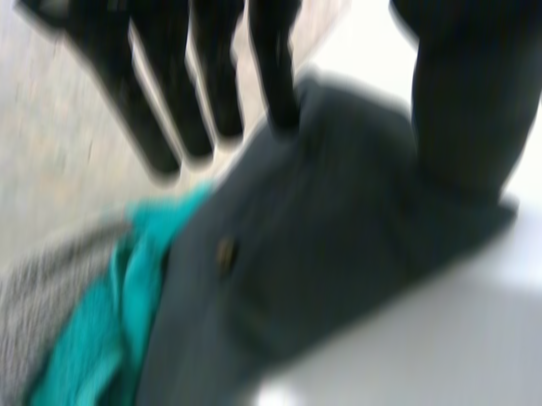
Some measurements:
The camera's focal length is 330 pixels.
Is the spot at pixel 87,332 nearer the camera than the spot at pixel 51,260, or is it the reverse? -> spot at pixel 87,332
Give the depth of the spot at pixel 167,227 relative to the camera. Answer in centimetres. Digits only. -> 22.3
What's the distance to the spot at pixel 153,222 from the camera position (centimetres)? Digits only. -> 22.7
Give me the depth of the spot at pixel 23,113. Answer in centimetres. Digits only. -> 39.5
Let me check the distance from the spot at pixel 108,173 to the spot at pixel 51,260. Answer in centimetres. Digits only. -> 26.3
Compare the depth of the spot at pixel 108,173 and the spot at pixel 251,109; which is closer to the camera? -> spot at pixel 108,173
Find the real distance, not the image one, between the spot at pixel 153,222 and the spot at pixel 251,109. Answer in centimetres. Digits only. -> 35.6
